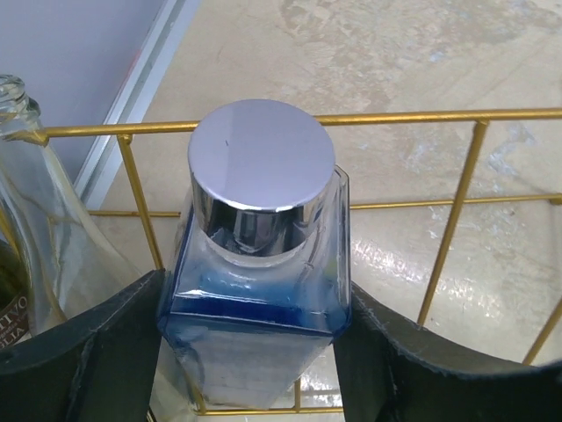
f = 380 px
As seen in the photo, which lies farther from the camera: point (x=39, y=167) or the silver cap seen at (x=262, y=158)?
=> Point (x=39, y=167).
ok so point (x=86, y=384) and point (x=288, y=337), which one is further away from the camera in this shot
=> Point (x=288, y=337).
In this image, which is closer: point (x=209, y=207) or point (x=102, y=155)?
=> Point (x=209, y=207).
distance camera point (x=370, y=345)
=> Approx. 3.4 inches.
